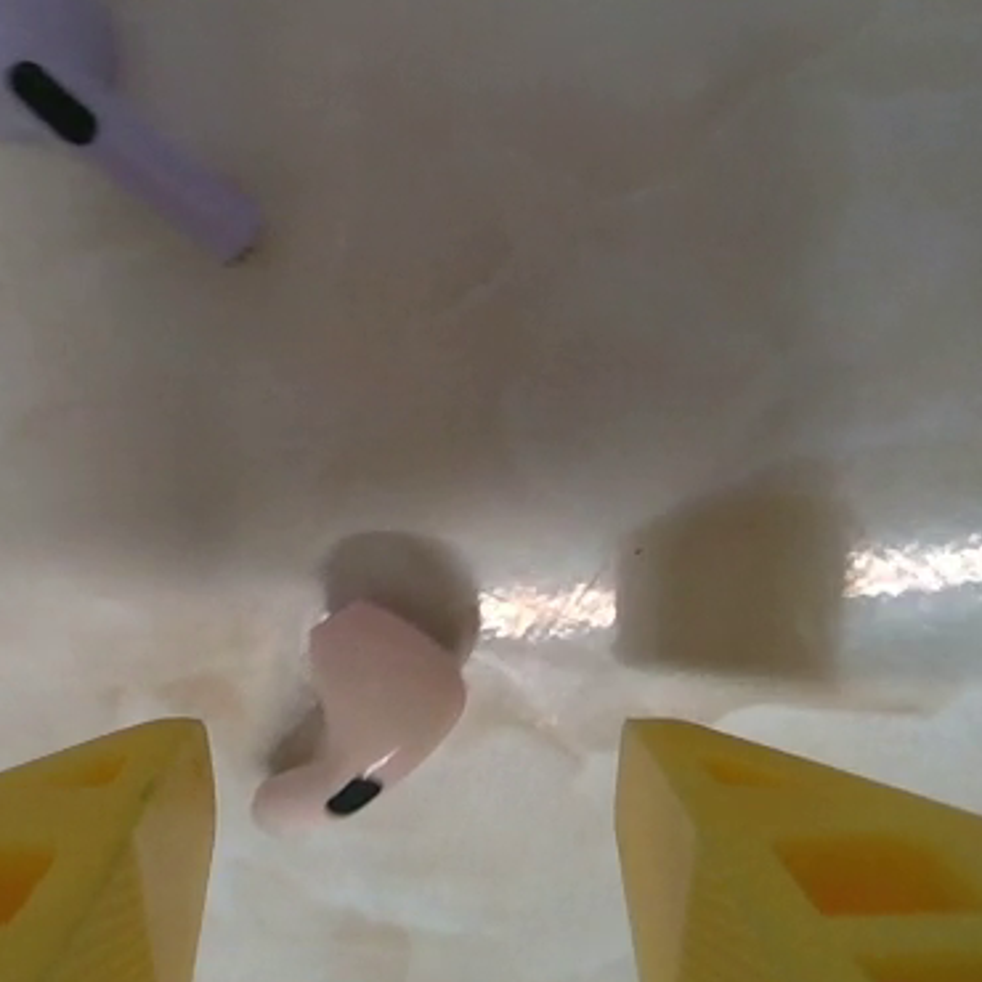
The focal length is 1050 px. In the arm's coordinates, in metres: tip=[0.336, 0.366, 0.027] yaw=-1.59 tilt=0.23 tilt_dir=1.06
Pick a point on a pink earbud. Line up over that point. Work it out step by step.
Pink earbud: pixel (388, 683)
Where the gripper would land: (425, 736)
Offset right in the picture ~ -0.003 m
Offset up in the picture ~ 0.004 m
Picture right, in the arm's axes = (cos(yaw), sin(yaw)) = (cos(-1.59), sin(-1.59)) = (-0.019, -1.000)
Picture up, in the arm's axes = (-sin(yaw), cos(yaw)) = (1.000, -0.019)
Move = offset right * picture right + offset up * picture up = -0.003 * (-0.019, -1.000) + 0.004 * (1.000, -0.019) = (0.004, 0.003) m
Goal = tip + move = (0.336, 0.366) + (0.004, 0.003) = (0.340, 0.369) m
Distance to move = sqrt(0.004**2 + 0.003**2) = 0.005 m
Lined up before moving (within 0.02 m)? 0.005 < 0.02, so yes
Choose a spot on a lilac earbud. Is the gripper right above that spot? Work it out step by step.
Lilac earbud: pixel (17, 46)
Where the gripper would land: (425, 736)
Offset right in the picture ~ -0.032 m
Offset up in the picture ~ 0.061 m
Picture right, in the arm's axes = (cos(yaw), sin(yaw)) = (cos(-1.59), sin(-1.59)) = (-0.019, -1.000)
Picture up, in the arm's axes = (-sin(yaw), cos(yaw)) = (1.000, -0.019)
Move = offset right * picture right + offset up * picture up = -0.032 * (-0.019, -1.000) + 0.061 * (1.000, -0.019) = (0.062, 0.031) m
Goal = tip + move = (0.336, 0.366) + (0.062, 0.031) = (0.398, 0.397) m
Distance to move = sqrt(0.062**2 + 0.031**2) = 0.069 m
Lined up (within 0.02 m)? 0.069 >= 0.02, so no
